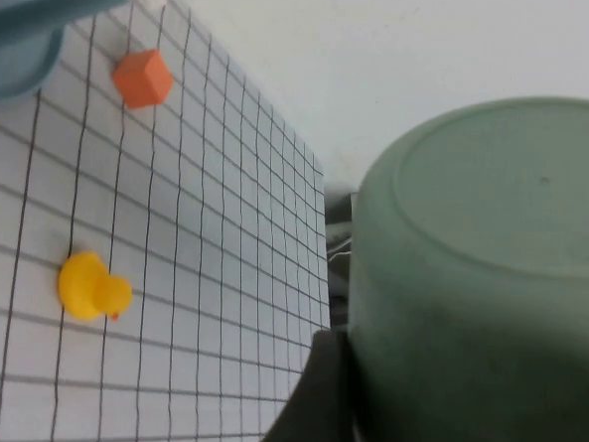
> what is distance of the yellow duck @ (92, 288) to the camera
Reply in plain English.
Somewhere near 37.3 centimeters.
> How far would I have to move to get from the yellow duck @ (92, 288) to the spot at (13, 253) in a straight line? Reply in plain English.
5.1 centimeters or so.
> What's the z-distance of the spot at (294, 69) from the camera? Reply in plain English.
The depth is 64.8 centimeters.
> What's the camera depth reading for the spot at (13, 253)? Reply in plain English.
Looks like 34.1 centimeters.
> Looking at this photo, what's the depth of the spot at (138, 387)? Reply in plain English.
Looks like 42.6 centimeters.
